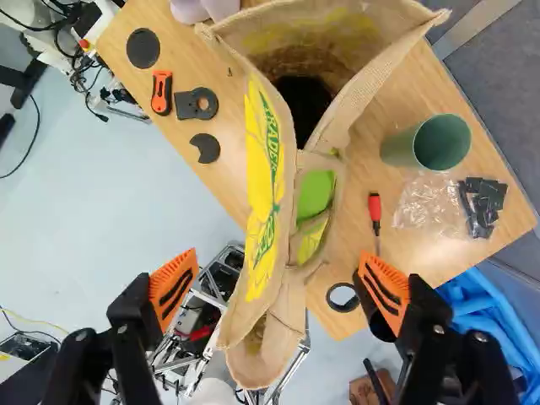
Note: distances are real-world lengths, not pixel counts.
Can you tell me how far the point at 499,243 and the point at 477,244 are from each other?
53 millimetres

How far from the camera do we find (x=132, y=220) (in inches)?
54.76

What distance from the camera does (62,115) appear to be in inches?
50.35

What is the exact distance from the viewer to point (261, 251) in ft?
1.208

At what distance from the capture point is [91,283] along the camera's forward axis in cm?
153.5

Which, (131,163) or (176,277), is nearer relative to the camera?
(176,277)

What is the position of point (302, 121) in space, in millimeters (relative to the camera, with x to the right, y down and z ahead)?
(57, -203, 454)

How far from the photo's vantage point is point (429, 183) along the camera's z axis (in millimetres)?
484

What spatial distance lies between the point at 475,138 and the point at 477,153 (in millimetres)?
35

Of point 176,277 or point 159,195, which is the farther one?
point 159,195

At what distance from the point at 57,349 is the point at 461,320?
10.026ft

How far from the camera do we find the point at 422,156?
408 millimetres

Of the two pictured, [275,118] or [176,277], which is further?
[275,118]

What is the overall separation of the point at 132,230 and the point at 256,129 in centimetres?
147.4

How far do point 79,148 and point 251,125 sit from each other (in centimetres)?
161.3

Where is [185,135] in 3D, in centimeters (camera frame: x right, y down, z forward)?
(-24.3, -20.1, 53.0)

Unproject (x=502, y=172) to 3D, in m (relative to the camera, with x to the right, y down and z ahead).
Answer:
(0.531, -0.093, 0.460)

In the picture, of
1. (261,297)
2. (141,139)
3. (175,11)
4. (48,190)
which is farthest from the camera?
(48,190)

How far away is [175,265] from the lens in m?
0.148

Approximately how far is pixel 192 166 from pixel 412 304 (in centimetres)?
55.5

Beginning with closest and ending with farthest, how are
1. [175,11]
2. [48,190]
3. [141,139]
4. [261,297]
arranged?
[261,297]
[175,11]
[141,139]
[48,190]

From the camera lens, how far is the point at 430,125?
359 millimetres

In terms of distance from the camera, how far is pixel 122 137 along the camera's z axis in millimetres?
1267
